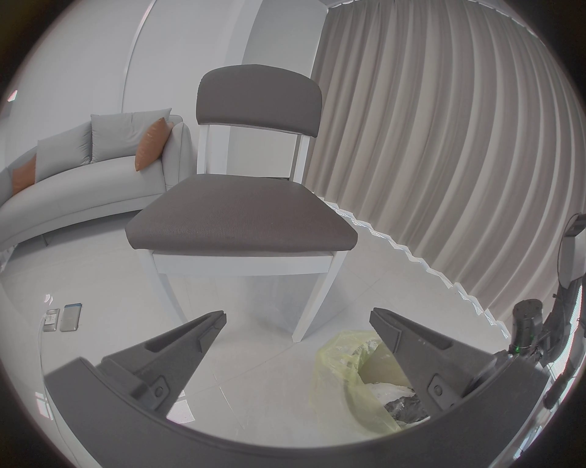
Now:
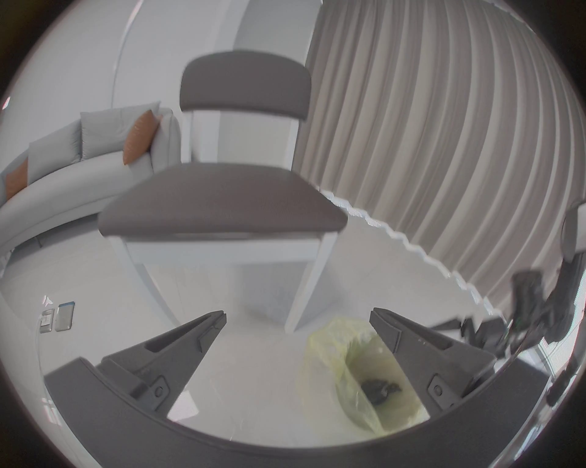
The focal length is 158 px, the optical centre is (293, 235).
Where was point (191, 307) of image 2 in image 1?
hidden
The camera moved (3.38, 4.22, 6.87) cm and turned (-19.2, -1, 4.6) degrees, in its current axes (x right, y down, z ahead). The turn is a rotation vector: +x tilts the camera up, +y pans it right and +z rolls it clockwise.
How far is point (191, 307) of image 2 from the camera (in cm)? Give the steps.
In image 1: hidden, so can't triangulate
Depth by eye ≈ 39.9 cm
